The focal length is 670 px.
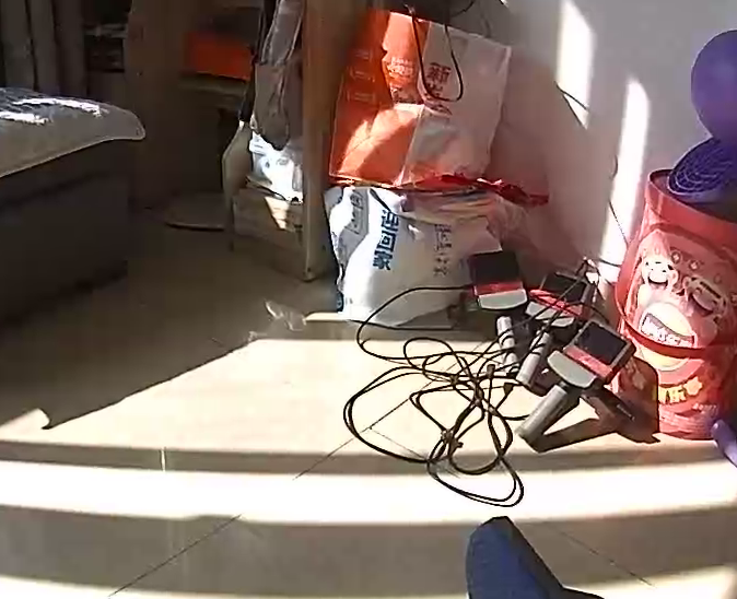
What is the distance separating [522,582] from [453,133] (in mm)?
1082

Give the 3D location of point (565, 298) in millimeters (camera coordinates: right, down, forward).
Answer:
(320, -4, 1058)

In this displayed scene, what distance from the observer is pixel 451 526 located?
0.762 meters

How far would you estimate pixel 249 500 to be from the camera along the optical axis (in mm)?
770

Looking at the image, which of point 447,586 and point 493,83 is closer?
point 447,586

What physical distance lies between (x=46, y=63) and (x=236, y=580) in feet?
4.268

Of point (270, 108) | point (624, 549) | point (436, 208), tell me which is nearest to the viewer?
point (624, 549)

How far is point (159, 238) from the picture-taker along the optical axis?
146.0 cm

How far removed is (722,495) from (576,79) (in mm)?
718

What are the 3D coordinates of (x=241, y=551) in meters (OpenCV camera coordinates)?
(-0.132, 0.276, 0.696)

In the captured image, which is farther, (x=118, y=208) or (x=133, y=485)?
(x=118, y=208)

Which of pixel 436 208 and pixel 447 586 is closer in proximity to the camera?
pixel 447 586

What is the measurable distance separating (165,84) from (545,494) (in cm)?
128.5

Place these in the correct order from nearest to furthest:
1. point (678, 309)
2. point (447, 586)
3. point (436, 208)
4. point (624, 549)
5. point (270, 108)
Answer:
1. point (447, 586)
2. point (624, 549)
3. point (678, 309)
4. point (436, 208)
5. point (270, 108)

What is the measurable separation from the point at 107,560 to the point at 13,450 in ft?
0.815

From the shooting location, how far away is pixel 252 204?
1.361 m

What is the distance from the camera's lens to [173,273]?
4.299 feet

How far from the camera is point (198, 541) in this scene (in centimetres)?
70.1

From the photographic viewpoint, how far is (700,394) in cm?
91.1

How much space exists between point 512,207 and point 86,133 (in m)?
0.727

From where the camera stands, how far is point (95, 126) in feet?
3.429

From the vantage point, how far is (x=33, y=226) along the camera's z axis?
3.385 ft

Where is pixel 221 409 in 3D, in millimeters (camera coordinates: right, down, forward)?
(-206, 155, 929)
